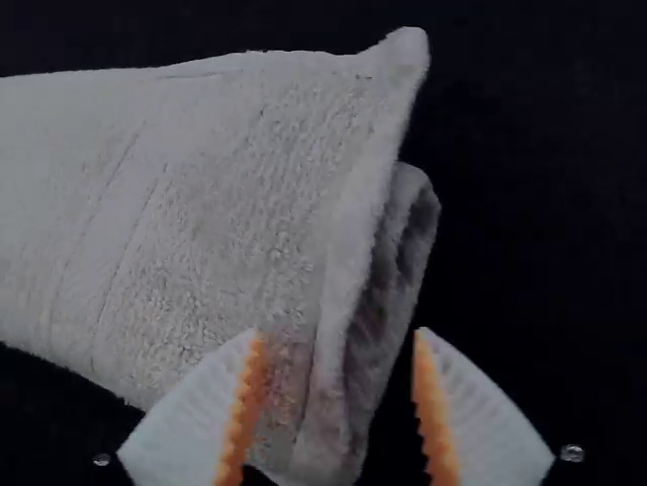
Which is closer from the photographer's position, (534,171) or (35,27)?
(534,171)

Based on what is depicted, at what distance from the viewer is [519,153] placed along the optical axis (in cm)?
14.9

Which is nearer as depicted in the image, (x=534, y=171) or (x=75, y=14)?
(x=534, y=171)

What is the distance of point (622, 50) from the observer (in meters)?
0.151

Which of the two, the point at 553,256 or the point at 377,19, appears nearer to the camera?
the point at 553,256

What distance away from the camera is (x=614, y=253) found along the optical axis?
0.434ft

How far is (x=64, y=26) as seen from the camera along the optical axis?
23.7 cm

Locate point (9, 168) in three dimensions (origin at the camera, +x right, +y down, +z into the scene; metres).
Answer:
(-0.123, -0.033, 0.176)

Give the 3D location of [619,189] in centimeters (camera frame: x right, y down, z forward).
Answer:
(8.2, -1.9, 13.7)

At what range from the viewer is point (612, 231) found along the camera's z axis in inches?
5.28

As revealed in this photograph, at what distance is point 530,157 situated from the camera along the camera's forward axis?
0.148 m

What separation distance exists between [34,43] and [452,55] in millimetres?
222

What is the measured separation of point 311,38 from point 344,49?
1.4 centimetres

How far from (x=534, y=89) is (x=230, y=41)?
111mm

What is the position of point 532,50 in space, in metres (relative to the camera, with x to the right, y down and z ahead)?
(0.066, -0.067, 0.159)

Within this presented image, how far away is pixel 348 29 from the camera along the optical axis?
0.590 feet

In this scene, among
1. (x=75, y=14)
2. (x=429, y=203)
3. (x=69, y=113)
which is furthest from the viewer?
(x=75, y=14)

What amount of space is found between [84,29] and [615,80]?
0.235 meters

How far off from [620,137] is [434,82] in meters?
0.061

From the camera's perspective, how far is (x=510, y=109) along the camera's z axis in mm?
154

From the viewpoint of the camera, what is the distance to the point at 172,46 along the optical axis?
20.2cm

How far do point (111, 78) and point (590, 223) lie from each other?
0.534 feet

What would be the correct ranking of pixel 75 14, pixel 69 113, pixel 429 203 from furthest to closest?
pixel 75 14
pixel 69 113
pixel 429 203
